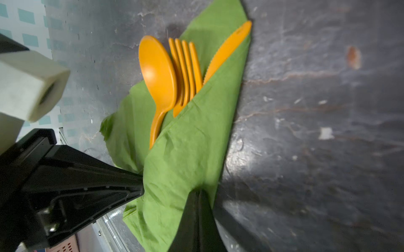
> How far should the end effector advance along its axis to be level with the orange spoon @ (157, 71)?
Approximately 3.6 centimetres.
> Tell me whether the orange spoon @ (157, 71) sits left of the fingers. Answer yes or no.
yes
